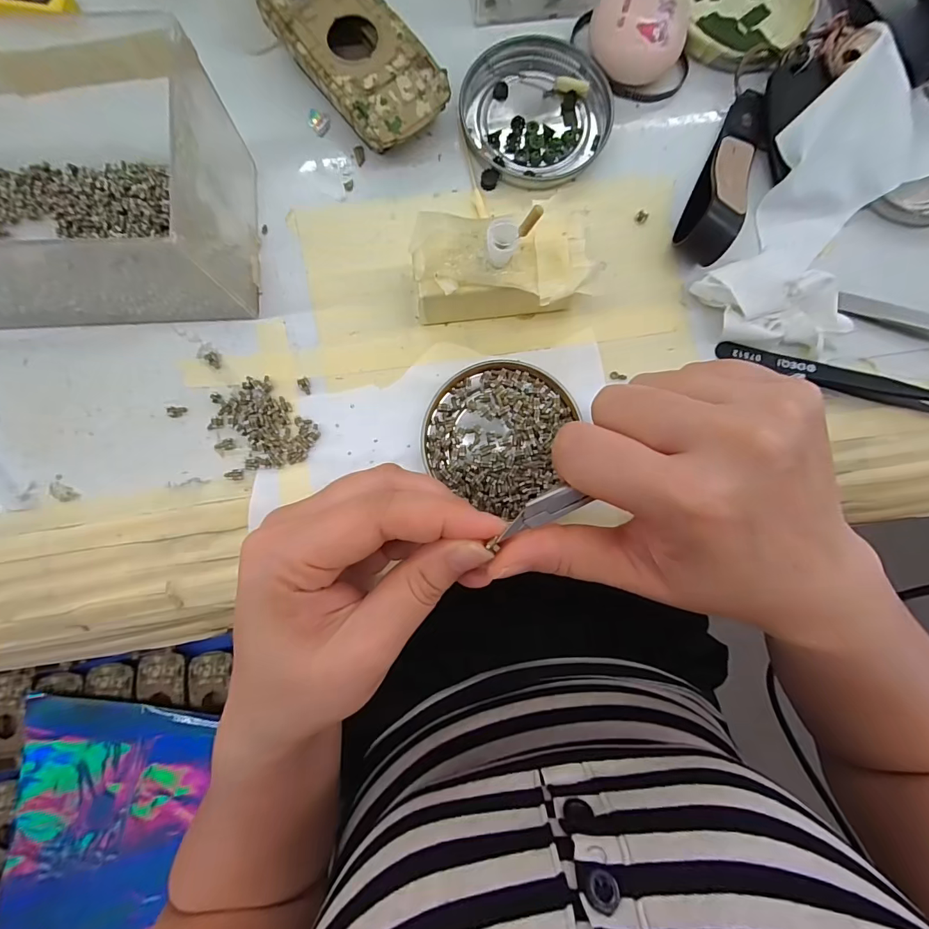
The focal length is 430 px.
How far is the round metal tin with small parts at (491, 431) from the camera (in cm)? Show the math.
Endpoints: (505, 360), (506, 521)
True size: about 8.0 cm
Size in pixels = sqrt((506 - 505)^2 + (521 - 360)^2) = 161 px
Depth = focal length * true size / size in pixels = 430 * 8.0 / 161 = 21.4 cm
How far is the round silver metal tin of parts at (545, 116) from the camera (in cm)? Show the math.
Endpoints: (535, 34), (535, 188)
True size: about 8.3 cm
Size in pixels = 188 - 34 = 154 px
Depth = focal length * true size / size in pixels = 430 * 8.3 / 154 = 23.2 cm
